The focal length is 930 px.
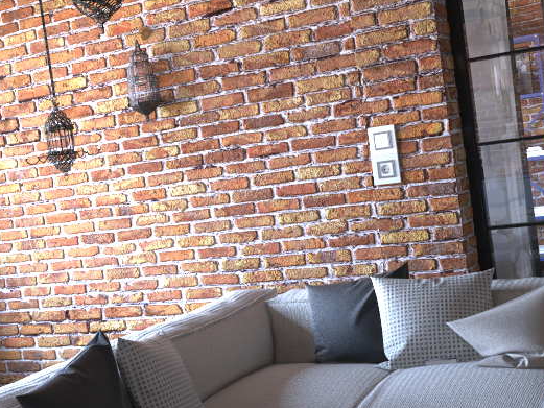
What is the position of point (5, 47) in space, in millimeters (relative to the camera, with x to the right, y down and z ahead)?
(-1470, -864, 5065)

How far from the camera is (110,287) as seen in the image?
4.90 metres

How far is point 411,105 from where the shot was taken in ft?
13.3

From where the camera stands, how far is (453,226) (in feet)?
13.2

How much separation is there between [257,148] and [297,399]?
1471 mm

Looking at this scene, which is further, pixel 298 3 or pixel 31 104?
pixel 31 104

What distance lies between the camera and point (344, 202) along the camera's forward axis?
13.9 feet

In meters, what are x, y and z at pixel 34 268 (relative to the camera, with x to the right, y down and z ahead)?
(-1.33, 0.36, 5.13)

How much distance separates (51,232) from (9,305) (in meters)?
0.55

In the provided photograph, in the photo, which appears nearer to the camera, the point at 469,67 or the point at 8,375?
the point at 469,67

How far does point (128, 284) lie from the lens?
191 inches

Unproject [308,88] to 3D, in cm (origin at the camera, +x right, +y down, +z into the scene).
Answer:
(17, -53, 426)

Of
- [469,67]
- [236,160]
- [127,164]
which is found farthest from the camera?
[127,164]

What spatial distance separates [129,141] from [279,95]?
0.89 meters

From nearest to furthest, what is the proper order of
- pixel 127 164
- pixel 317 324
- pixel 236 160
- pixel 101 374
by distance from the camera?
1. pixel 101 374
2. pixel 317 324
3. pixel 236 160
4. pixel 127 164

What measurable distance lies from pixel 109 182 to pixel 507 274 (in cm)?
207

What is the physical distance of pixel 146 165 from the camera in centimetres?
472

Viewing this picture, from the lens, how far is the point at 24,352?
5.23m

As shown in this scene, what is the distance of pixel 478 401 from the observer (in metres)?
3.00

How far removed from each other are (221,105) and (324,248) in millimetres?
855

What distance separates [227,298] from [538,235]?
4.55 ft

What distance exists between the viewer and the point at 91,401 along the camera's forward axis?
2727 millimetres

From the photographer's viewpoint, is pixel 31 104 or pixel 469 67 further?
pixel 31 104
